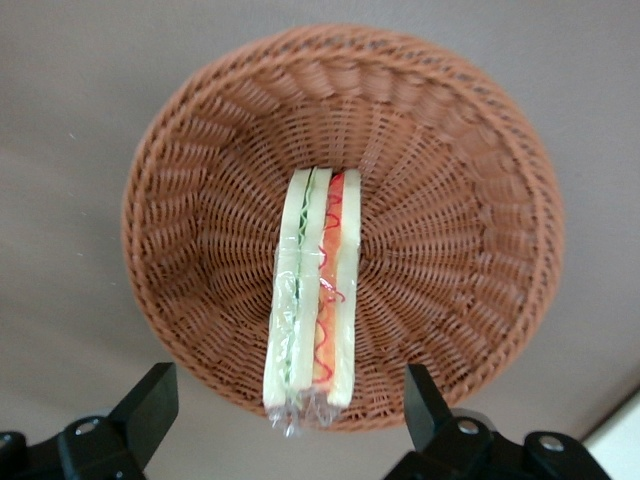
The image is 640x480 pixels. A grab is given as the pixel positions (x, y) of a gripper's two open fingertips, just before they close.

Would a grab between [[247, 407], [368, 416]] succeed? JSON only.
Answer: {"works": false, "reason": "slips"}

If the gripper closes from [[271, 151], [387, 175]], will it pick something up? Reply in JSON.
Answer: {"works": false, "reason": "slips"}

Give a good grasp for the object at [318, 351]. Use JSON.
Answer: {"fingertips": [[248, 333], [376, 344]]}

